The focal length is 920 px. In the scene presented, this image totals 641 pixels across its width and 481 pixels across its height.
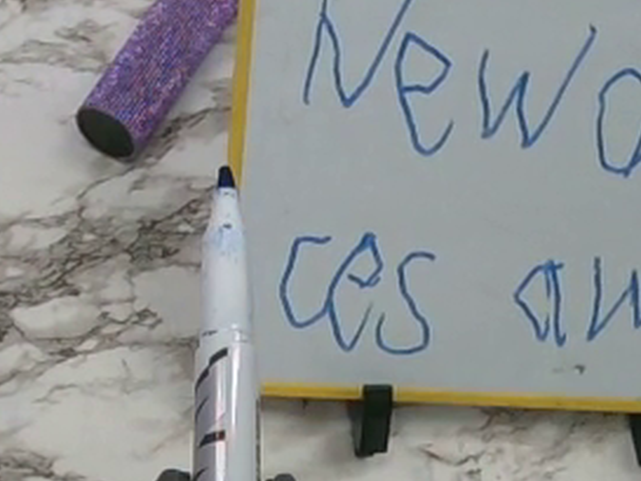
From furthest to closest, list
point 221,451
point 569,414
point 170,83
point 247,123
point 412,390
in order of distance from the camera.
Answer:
point 170,83 > point 569,414 > point 412,390 > point 247,123 > point 221,451

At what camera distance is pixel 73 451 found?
1.271 feet

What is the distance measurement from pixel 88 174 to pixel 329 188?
15.4cm

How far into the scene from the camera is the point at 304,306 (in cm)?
39.5

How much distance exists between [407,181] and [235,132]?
7.5 centimetres

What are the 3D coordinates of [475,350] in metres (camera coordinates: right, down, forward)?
(0.069, 0.050, 0.412)

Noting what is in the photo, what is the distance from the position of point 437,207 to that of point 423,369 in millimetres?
71

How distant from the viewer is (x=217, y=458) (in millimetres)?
128

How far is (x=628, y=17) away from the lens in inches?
16.10

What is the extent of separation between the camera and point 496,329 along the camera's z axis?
413mm

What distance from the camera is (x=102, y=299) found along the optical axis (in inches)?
17.22

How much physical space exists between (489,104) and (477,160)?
0.023 metres

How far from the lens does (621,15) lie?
0.408 m

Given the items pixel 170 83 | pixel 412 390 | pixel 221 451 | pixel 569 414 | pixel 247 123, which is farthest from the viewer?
pixel 170 83

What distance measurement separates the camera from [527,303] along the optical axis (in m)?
0.415

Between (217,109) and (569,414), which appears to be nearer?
(569,414)

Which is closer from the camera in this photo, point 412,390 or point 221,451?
point 221,451

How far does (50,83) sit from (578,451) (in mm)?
339

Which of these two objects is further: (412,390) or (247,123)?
(412,390)

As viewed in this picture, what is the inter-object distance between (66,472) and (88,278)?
102mm

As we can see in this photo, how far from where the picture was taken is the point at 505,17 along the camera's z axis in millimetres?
398

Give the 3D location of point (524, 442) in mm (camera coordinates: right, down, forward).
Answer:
(98, 97, 437)

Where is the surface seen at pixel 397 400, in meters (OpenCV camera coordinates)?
(0.035, 0.072, 0.410)
